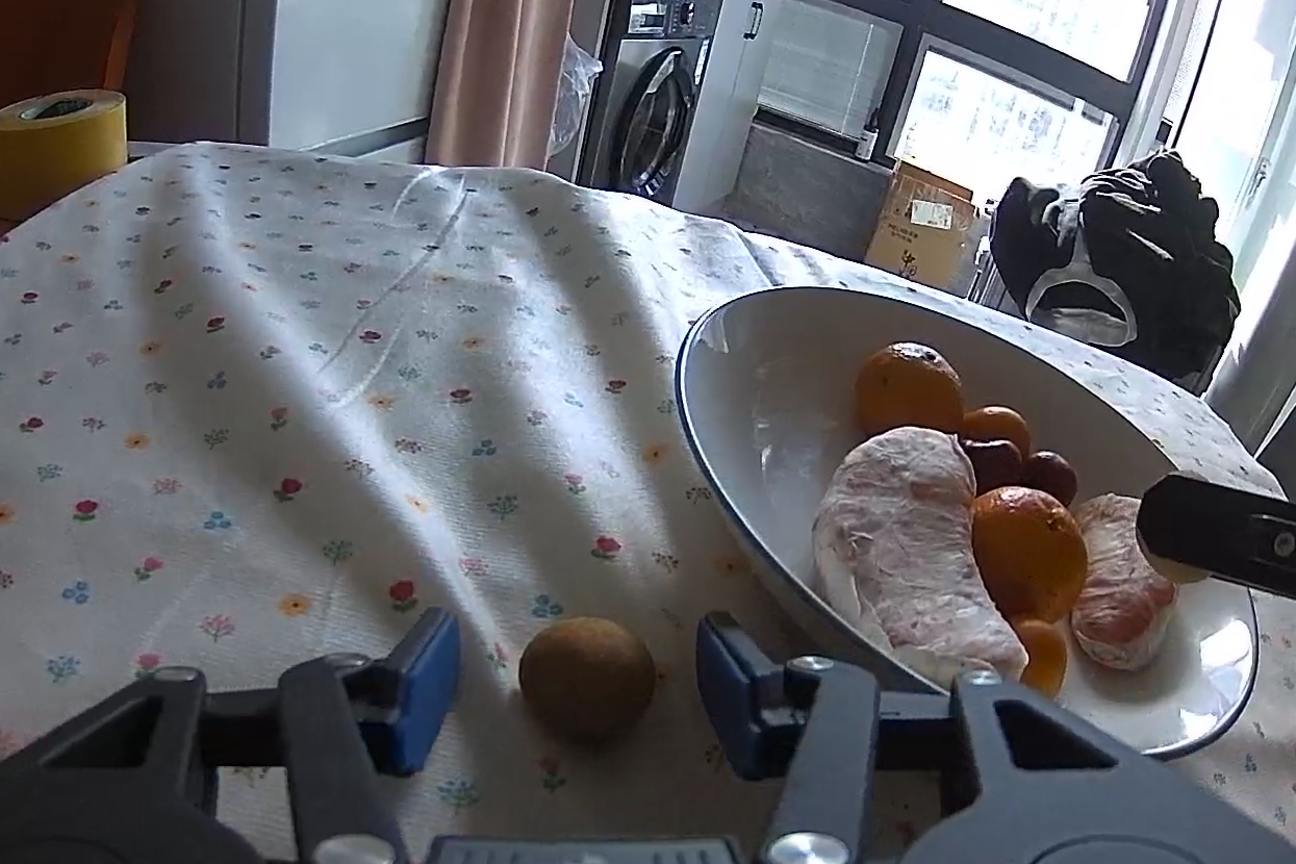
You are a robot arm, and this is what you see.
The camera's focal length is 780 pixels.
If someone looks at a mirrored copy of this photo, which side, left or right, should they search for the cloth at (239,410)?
right
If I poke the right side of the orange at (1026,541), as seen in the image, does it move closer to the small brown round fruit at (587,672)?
yes
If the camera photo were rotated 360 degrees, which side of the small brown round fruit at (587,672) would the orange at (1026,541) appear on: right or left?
right
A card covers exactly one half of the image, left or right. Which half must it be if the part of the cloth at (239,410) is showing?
right
